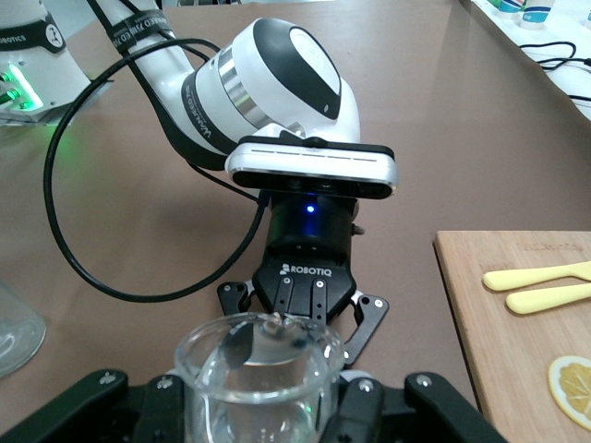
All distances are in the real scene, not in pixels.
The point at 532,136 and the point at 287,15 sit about eighty-two centimetres from each other.
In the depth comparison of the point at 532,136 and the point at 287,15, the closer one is the point at 532,136.
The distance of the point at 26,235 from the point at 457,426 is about fifty-four centimetres.
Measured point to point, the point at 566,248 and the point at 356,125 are twenty-seven centimetres apart.
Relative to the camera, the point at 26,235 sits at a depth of forty-six centimetres.
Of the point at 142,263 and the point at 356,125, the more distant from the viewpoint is the point at 142,263.
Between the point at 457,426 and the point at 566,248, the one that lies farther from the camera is the point at 566,248.
